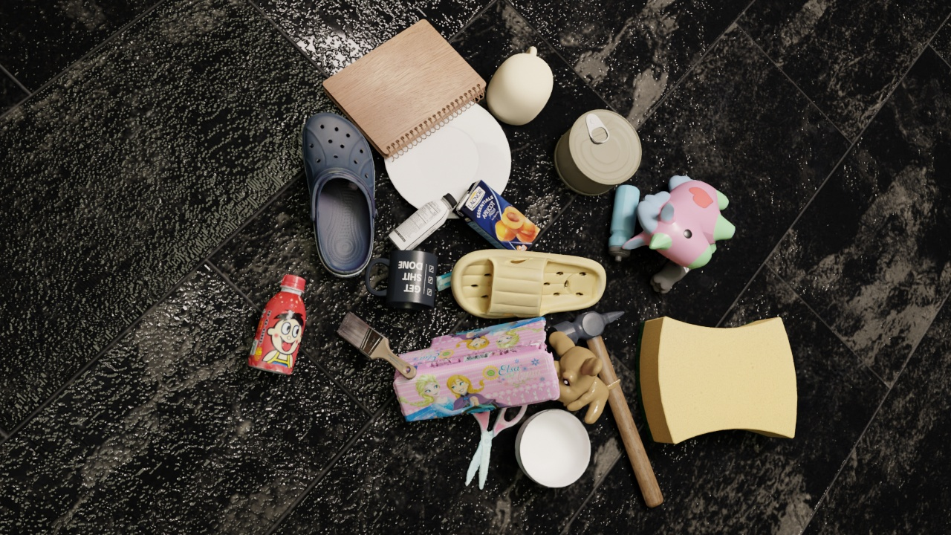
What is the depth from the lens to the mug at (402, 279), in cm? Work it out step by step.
Edge pixels: (364, 279), (436, 279)
True size across the line of sight ≈ 10.6 cm
Apparent size = 436 − 364 = 72 px
Focal length ≈ 680 px
Depth = focal length × true size / apparent size = 680 × 10.6 / 72 = 100.1 cm
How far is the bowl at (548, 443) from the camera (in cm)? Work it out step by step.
Edge pixels: (552, 409), (552, 488)
True size across the line of sight ≈ 12.0 cm
Apparent size = 488 − 409 = 79 px
Depth = focal length × true size / apparent size = 680 × 12.0 / 79 = 103.3 cm
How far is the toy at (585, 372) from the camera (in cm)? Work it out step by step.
Edge pixels: (548, 336), (618, 388)
True size across the line of sight ≈ 13.0 cm
Apparent size = √((618 − 548)² + (388 − 336)²) = 87 px
Depth = focal length × true size / apparent size = 680 × 13.0 / 87 = 101.6 cm
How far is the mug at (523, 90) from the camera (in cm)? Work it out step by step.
Edge pixels: (493, 116), (547, 63)
True size across the line of sight ≈ 12.3 cm
Apparent size = √((547 − 493)² + (116 − 63)²) = 76 px
Depth = focal length × true size / apparent size = 680 × 12.3 / 76 = 110.1 cm
